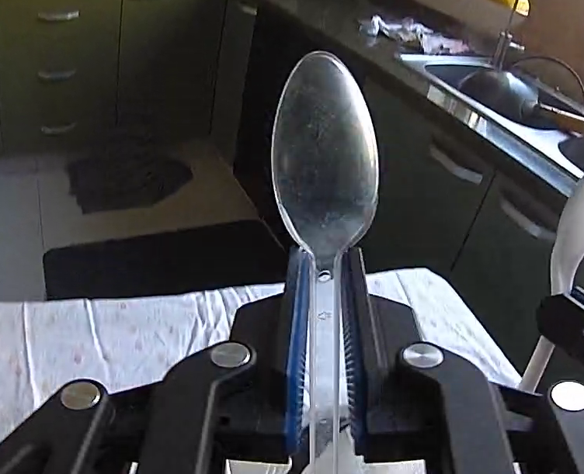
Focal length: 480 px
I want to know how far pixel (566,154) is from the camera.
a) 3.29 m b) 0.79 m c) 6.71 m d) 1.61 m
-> b)
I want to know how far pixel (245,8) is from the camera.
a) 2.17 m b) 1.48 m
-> b)
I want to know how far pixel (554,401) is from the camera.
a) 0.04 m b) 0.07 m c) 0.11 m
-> b)
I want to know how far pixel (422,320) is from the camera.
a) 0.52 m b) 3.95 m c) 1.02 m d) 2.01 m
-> a)
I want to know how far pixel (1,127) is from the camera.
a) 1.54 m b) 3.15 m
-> a)
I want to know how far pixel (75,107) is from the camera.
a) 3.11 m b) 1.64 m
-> b)
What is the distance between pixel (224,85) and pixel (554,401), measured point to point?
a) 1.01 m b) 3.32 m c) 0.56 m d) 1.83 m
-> d)
